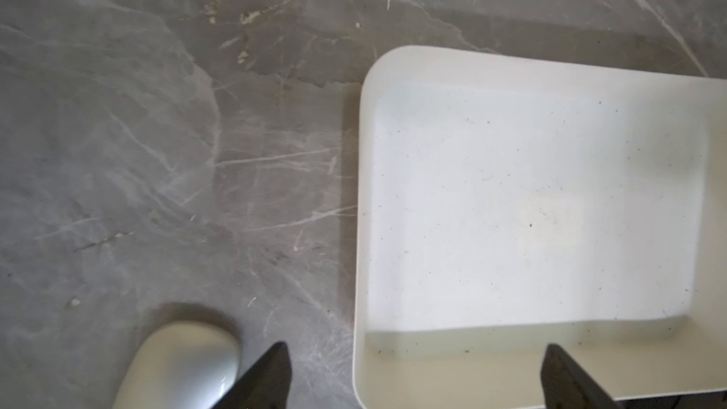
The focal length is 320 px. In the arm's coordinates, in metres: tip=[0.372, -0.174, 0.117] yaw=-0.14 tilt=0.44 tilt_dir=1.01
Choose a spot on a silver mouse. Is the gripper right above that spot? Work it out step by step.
Silver mouse: at (183, 369)
Where the gripper would land: (377, 255)
Error right in the picture ≈ -0.114 m
Error up in the picture ≈ -0.057 m
Picture right, in the arm's axes = (cos(yaw), sin(yaw)) = (cos(-0.14), sin(-0.14)) = (0.990, -0.140)
Picture up, in the arm's axes = (-sin(yaw), cos(yaw)) = (0.140, 0.990)
Move = error right × picture right + error up × picture up = -0.114 × (0.990, -0.140) + (-0.057) × (0.140, 0.990) = (-0.121, -0.040) m
Target = tip + move = (0.372, -0.174) + (-0.121, -0.040) = (0.251, -0.214) m
Distance to move = √((-0.121)² + (-0.040)²) = 0.127 m
Lined up (within 0.02 m)? 0.127 ≥ 0.02, so no
